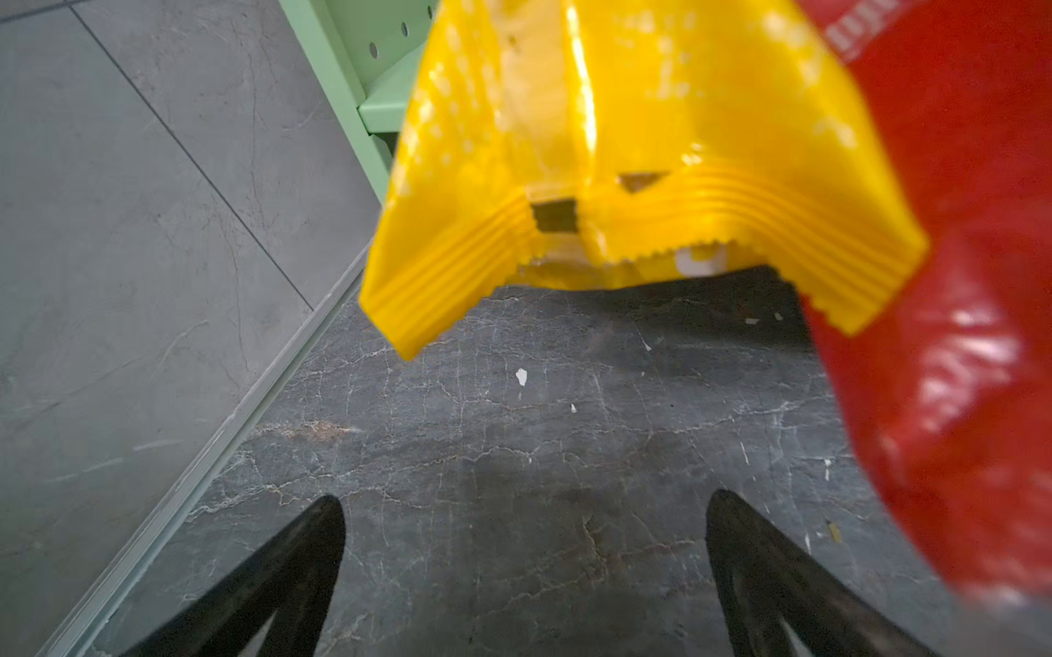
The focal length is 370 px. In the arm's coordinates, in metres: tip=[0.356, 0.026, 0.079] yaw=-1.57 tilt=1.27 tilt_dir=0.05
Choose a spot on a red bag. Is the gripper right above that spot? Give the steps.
Red bag: at (940, 379)
Spot straight below the gripper: (553, 583)
Offset right in the picture: about 0.054 m
Offset up in the picture: about -0.010 m (measured in the arm's xy plane; from this camera angle, the point appears above the landing spot)
Picture right, in the arm's axes = (cos(yaw), sin(yaw)) = (cos(-1.57), sin(-1.57)) = (0.001, -1.000)
Picture up, in the arm's axes = (-sin(yaw), cos(yaw)) = (1.000, 0.001)
Move = offset right * picture right + offset up * picture up = 0.054 * (0.001, -1.000) + (-0.010) * (1.000, 0.001) = (-0.010, -0.054) m
Goal = tip + move = (0.356, 0.026) + (-0.010, -0.054) = (0.346, -0.028) m
Distance to move = sqrt((-0.010)^2 + (-0.054)^2) = 0.055 m
Lined up (within 0.02 m)? 0.055 >= 0.02, so no
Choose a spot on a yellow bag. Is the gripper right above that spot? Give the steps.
Yellow bag: at (630, 142)
Spot straight below the gripper: (553, 583)
Offset right in the picture: about 0.028 m
Offset up in the picture: about 0.020 m
Picture right, in the arm's axes = (cos(yaw), sin(yaw)) = (cos(-1.57), sin(-1.57)) = (0.001, -1.000)
Picture up, in the arm's axes = (-sin(yaw), cos(yaw)) = (1.000, 0.001)
Move = offset right * picture right + offset up * picture up = 0.028 * (0.001, -1.000) + 0.020 * (1.000, 0.001) = (0.020, -0.028) m
Goal = tip + move = (0.356, 0.026) + (0.020, -0.028) = (0.376, -0.002) m
Distance to move = sqrt(0.020^2 + (-0.028)^2) = 0.034 m
Lined up (within 0.02 m)? 0.034 >= 0.02, so no
